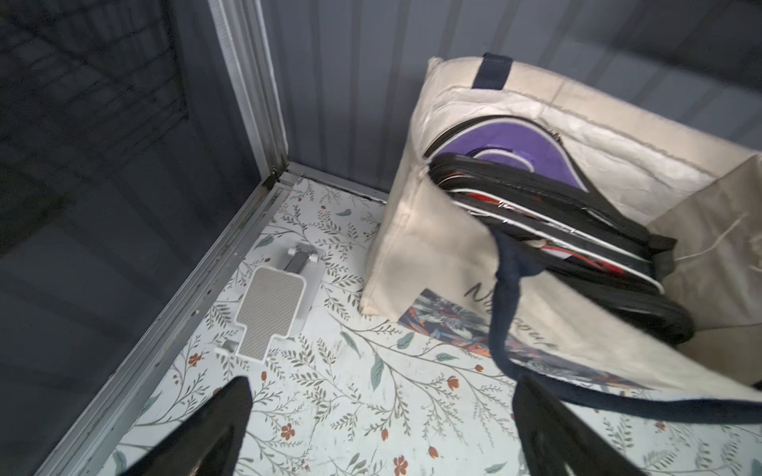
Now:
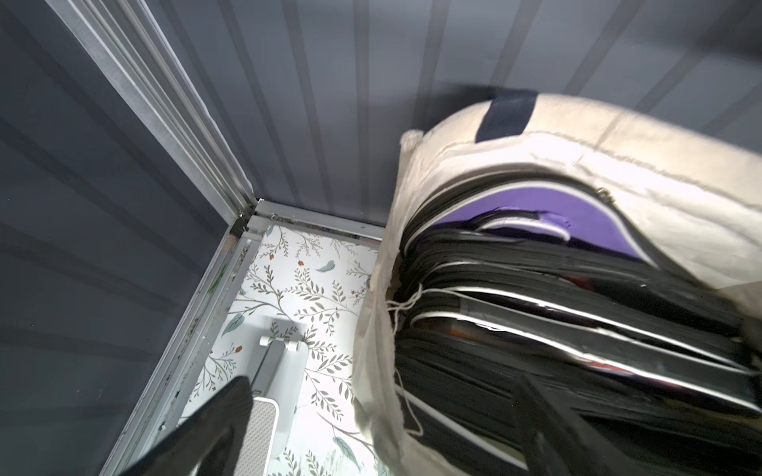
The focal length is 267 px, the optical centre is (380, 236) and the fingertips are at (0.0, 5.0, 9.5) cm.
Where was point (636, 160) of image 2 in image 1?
[575, 113]
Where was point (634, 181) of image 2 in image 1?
[574, 129]
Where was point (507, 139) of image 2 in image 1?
[493, 91]
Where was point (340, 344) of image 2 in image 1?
[351, 267]
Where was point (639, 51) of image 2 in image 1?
[578, 47]
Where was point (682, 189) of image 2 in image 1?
[603, 134]
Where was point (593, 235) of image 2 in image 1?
[550, 171]
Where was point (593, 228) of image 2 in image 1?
[550, 164]
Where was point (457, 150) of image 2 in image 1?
[460, 92]
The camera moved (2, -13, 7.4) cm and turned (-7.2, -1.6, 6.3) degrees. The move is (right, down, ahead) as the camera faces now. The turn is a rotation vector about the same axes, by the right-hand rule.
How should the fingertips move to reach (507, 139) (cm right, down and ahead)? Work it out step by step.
Match in image 1: (493, 91)
Lens distortion: small, but non-square pixels can throw off triangulation
Depth by eye ≈ 18.9 cm
Right of the camera ≈ 9.0 cm
Down from the camera ≈ -6.5 cm
From the fingertips = (right, down, depth) - fingertips = (9.0, -6.5, 18.9) - (0.0, 5.0, 9.5) = (9.0, -11.5, 9.4) cm
Between the fingers? no
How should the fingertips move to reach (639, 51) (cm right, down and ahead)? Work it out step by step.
Match in image 1: (578, 47)
Lens distortion: small, but non-square pixels can throw off triangulation
Depth by eye ≈ 18.6 cm
Right of the camera ≈ 18.1 cm
Down from the camera ≈ -12.1 cm
From the fingertips = (right, down, depth) - fingertips = (18.1, -12.1, 18.6) - (0.0, 5.0, 9.5) = (18.1, -17.1, 9.1) cm
Between the fingers? no
